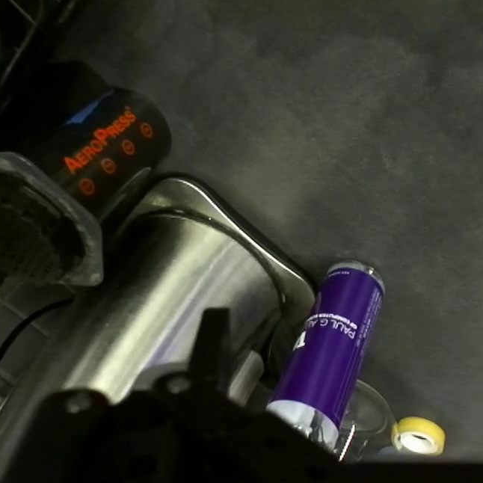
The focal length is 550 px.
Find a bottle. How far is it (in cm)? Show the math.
Location: (333, 338)
Edges: (296, 342), (362, 361)
Span in pixels = sqrt((362 - 296)^2 + (361 - 342)^2) = 69 px
True span ≈ 4.6 cm
Depth = focal length * true span / span in pixels = 550 * 4.6 / 69 = 36.7 cm
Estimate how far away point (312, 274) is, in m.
0.448
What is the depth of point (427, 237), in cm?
38.0
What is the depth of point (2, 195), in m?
0.308
